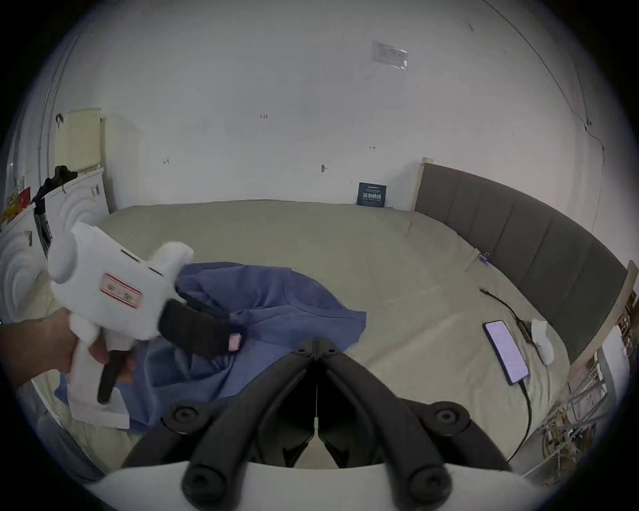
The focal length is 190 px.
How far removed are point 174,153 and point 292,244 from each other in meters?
1.016

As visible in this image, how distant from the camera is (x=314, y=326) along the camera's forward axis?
11.01 inches

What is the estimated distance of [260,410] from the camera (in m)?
0.047

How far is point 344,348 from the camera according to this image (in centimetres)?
26.4

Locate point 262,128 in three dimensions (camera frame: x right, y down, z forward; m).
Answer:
(-0.305, -0.674, 0.826)

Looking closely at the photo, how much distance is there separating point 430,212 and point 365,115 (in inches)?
25.04

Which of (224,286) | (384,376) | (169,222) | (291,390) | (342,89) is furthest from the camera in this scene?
(342,89)

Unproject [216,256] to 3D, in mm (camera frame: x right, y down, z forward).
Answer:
(-268, 3, 444)

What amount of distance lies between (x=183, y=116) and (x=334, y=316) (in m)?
1.275

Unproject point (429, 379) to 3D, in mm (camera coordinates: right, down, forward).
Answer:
(170, 191, 219)

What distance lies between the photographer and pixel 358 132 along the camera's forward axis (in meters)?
0.883

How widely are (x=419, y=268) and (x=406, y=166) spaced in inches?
32.34

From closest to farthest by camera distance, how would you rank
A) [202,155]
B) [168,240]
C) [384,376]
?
[384,376] → [168,240] → [202,155]

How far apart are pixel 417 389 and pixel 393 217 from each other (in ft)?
2.479

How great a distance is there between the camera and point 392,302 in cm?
35.9

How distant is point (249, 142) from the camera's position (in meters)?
0.855

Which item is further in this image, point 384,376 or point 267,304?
point 267,304

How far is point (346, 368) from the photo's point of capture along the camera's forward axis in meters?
0.073

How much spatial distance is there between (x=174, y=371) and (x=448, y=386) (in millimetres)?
412

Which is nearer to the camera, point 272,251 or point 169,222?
point 272,251

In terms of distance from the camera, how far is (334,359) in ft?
0.265

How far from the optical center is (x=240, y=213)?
74.6cm

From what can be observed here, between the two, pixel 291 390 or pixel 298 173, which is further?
pixel 298 173
